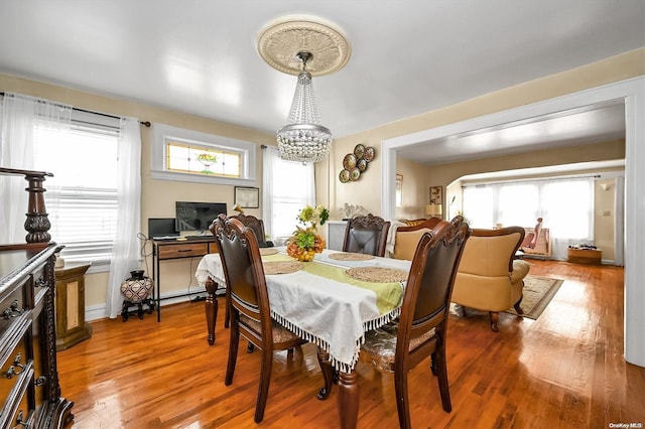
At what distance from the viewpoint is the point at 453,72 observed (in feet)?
8.20

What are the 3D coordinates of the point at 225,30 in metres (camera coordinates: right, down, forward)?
(-0.70, -1.32, 1.91)

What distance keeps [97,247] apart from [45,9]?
222 cm

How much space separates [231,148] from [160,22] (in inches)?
86.4

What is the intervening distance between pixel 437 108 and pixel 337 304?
10.2 ft

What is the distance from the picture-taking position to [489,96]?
2.93 m

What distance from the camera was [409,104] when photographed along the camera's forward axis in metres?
3.24

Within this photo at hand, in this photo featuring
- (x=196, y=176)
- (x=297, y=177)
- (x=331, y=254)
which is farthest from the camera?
(x=297, y=177)

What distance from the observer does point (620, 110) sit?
3566 millimetres

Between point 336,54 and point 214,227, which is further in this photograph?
point 336,54

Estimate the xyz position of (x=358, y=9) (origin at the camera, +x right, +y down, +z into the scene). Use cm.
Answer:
(23, -131, 170)

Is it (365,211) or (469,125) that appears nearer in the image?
(469,125)

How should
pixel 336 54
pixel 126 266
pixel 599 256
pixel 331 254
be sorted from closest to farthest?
pixel 336 54 < pixel 331 254 < pixel 126 266 < pixel 599 256

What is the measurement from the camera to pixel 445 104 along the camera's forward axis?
127 inches

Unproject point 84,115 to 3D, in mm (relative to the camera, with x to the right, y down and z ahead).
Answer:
(-2530, -1054, 2820)

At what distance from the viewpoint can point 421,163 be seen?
7.29m

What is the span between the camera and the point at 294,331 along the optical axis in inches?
57.2

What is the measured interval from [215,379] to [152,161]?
266 cm

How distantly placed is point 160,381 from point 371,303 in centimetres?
163

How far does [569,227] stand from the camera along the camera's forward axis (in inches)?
265

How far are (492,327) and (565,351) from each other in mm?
537

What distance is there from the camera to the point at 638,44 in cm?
208

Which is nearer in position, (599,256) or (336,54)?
(336,54)
